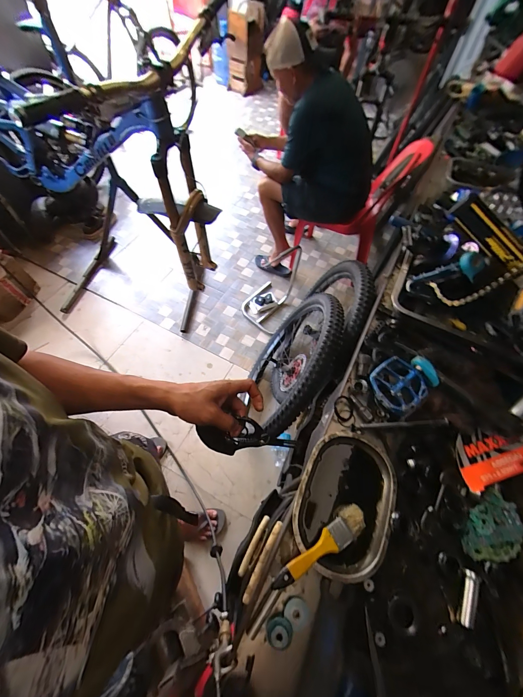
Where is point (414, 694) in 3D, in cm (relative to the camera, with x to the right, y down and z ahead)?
(20.8, 46.8, 39.0)

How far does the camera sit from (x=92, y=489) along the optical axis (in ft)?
1.018

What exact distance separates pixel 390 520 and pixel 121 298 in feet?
5.773

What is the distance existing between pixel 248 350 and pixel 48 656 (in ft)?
4.649

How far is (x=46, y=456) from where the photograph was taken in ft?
0.806

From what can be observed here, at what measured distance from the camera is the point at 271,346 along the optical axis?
147.0cm

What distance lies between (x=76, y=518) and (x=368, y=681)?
0.460 metres

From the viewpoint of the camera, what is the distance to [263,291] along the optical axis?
1.779m

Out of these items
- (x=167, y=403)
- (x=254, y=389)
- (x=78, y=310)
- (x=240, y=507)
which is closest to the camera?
(x=167, y=403)

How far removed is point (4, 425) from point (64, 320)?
1686 millimetres

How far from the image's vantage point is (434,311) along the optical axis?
0.649 m

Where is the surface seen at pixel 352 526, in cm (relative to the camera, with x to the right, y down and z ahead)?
(14.7, 28.9, 46.7)

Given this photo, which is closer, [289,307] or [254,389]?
[254,389]

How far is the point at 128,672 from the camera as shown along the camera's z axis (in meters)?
0.792

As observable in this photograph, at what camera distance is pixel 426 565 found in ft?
1.510

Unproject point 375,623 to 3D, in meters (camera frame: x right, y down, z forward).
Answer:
(0.166, 0.400, 0.418)

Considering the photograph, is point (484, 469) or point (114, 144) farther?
point (114, 144)

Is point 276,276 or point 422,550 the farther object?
point 276,276

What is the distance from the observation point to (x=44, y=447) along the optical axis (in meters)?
0.243

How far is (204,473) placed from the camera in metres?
1.279

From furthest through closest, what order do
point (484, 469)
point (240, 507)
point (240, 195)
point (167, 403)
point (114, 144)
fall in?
point (240, 195), point (240, 507), point (114, 144), point (484, 469), point (167, 403)

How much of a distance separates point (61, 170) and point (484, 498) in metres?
1.546

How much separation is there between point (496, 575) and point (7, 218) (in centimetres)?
254.2
